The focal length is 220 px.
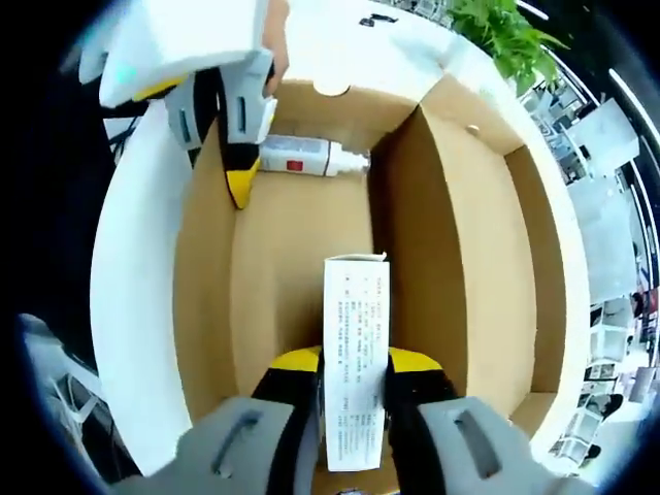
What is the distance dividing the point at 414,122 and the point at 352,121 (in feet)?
0.182

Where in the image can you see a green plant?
[495, 31]

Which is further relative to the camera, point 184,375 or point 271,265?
point 271,265

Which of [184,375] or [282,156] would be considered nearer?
[184,375]

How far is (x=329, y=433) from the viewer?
3.06 inches

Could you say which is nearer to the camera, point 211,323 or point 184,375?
point 184,375

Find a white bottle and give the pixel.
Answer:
[304, 157]

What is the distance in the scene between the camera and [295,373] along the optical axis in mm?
78

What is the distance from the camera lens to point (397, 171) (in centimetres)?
19.1

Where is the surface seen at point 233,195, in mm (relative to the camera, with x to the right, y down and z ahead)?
(-92, -47, 158)

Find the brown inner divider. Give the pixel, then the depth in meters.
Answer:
(397, 237), 0.191 meters

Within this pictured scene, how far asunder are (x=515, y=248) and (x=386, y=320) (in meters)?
0.163

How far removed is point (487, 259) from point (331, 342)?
0.121m

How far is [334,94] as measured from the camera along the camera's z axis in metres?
0.141

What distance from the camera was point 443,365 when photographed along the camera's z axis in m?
0.124

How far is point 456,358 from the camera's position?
0.117 m

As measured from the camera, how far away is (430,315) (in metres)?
0.146

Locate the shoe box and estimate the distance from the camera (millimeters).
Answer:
(206,299), 115 millimeters

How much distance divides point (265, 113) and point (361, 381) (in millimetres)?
157

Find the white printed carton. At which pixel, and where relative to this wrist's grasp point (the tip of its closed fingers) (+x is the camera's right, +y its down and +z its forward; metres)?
(356, 351), offset (-0.007, -0.013, -0.042)

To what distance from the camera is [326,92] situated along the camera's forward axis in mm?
139

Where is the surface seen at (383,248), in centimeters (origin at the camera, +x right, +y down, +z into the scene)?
(3.6, -0.4, 20.5)
